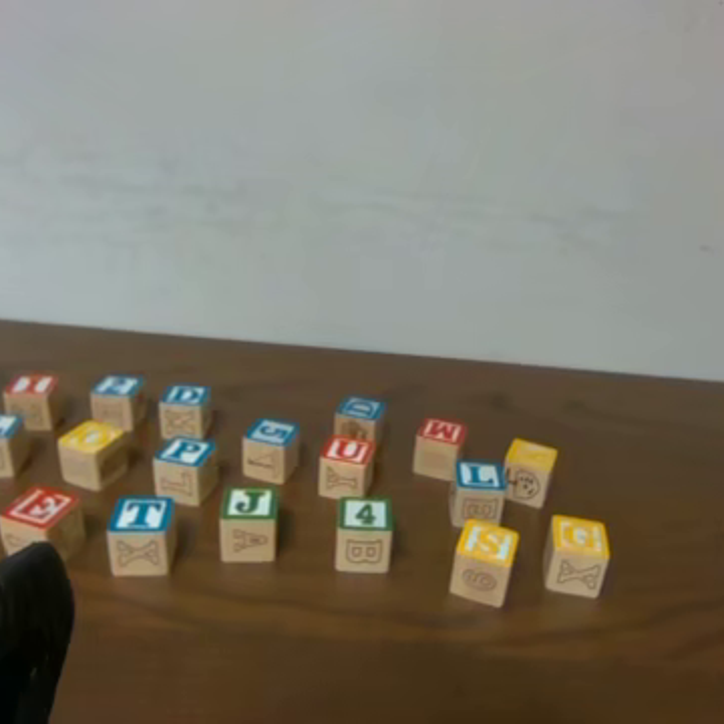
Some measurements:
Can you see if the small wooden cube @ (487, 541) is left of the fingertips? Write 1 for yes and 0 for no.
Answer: 0
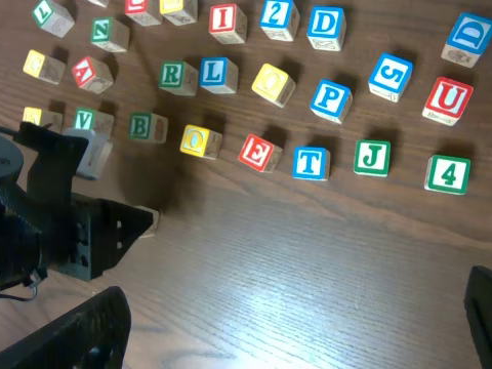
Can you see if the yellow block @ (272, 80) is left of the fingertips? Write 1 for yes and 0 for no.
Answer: 1
